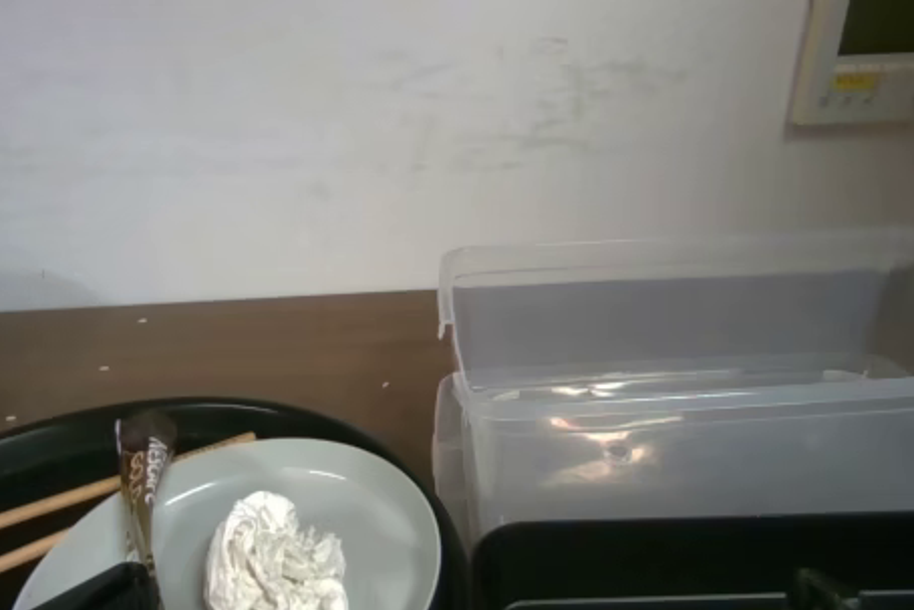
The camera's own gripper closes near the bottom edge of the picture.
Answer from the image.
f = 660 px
Question: State the lateral offset of the chopstick located at (65, 500) with respect to the gripper tips. In centimeters, please.
Answer: left by 22.6

